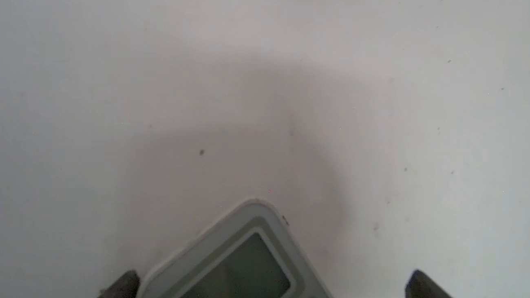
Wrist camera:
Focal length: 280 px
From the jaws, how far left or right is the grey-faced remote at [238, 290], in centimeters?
Left by 1.0 cm
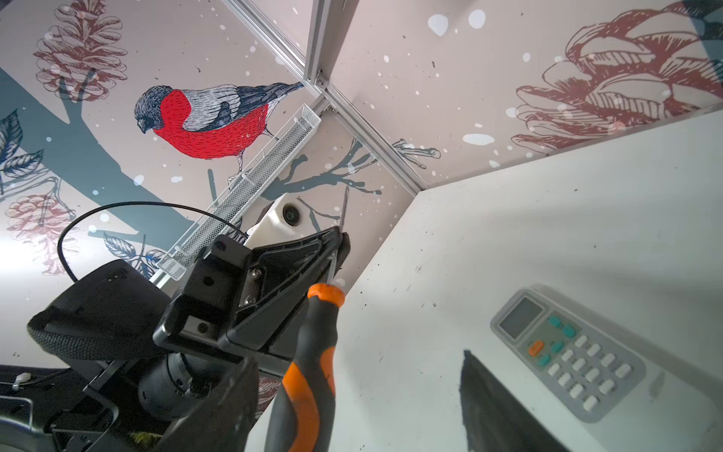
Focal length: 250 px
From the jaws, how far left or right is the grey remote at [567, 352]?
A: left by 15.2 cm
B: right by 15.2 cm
B
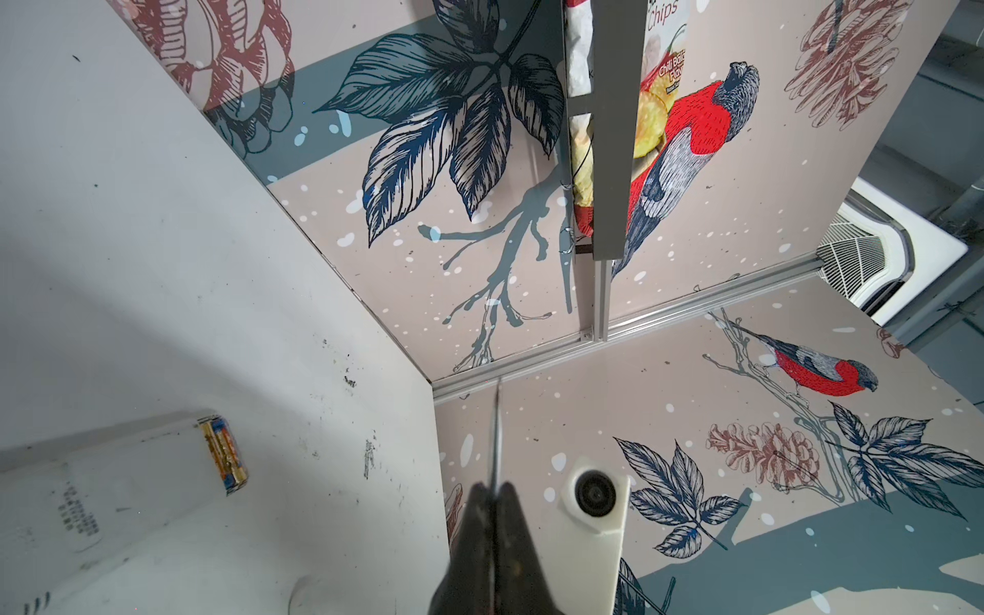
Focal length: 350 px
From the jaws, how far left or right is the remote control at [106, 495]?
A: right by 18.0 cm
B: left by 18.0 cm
B
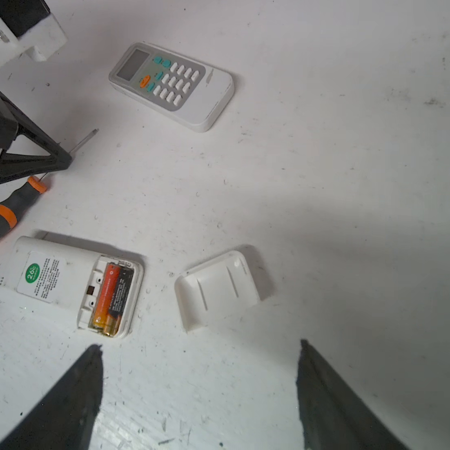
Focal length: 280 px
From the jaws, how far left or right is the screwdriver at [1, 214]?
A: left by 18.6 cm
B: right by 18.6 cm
A
